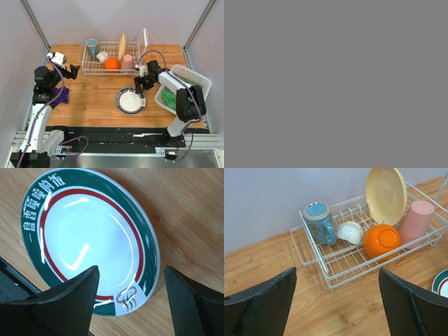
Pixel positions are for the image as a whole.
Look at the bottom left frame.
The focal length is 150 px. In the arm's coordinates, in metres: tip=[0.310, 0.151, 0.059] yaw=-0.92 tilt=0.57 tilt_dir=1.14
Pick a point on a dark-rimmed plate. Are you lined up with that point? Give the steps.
Dark-rimmed plate: at (89, 238)
Going straight down, the gripper lands at: (139, 256)
Gap right in the image ≈ -0.069 m
Gap up in the image ≈ 0.015 m
Image right, in the arm's axes = (cos(yaw), sin(yaw)) = (cos(-0.92), sin(-0.92)) = (0.606, -0.796)
Image up, in the arm's axes = (-sin(yaw), cos(yaw)) = (0.796, 0.606)
Move = gap right × image right + gap up × image up = -0.069 × (0.606, -0.796) + 0.015 × (0.796, 0.606) = (-0.030, 0.064) m
New position = tip + move = (0.310, 0.151) + (-0.030, 0.064) = (0.280, 0.215) m
Length of the move = √((-0.030)² + 0.064²) = 0.071 m
Lined up (within 0.02 m)? 0.071 ≥ 0.02, so no
